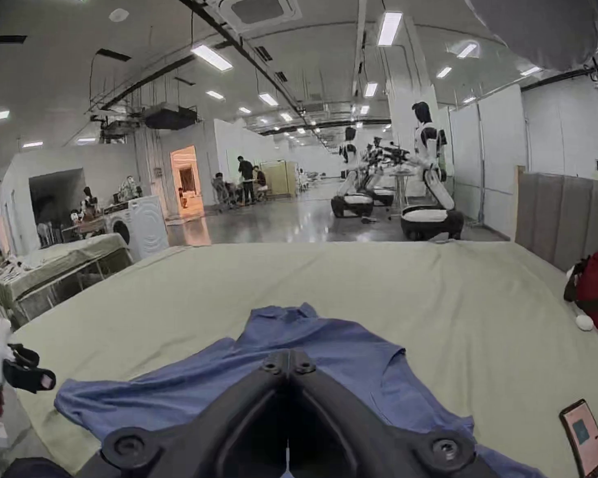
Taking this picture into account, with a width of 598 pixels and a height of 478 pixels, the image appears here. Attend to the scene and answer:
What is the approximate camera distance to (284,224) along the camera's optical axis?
4.115m

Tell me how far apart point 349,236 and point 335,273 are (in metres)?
2.274

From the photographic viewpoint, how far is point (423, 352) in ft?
1.163

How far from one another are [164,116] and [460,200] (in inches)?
295.04

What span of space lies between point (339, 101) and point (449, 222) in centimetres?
711.9

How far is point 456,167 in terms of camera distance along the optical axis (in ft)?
10.659

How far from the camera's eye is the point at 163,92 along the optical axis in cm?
580.2

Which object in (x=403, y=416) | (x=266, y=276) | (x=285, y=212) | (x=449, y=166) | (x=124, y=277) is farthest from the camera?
(x=285, y=212)

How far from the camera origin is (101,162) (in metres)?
5.028

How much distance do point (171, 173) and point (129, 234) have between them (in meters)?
5.574

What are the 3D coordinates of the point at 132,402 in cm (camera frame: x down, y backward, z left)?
(27.8, -25.8, 28.7)

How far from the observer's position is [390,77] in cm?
460.8

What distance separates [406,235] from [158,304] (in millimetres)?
2485

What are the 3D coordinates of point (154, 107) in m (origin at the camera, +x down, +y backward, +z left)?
(-3.825, -5.029, 4.008)

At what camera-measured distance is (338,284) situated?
2.165 ft

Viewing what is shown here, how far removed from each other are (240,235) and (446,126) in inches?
162.57

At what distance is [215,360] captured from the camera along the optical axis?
370 mm

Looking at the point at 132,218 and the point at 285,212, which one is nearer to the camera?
the point at 132,218

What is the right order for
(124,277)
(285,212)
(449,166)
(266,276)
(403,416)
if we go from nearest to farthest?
(403,416)
(266,276)
(124,277)
(449,166)
(285,212)

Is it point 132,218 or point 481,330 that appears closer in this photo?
point 481,330

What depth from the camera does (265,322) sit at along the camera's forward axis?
49.3 cm

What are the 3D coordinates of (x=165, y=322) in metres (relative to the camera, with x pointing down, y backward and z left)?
(0.216, -0.517, 0.352)

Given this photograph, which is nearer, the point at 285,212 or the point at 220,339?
the point at 220,339
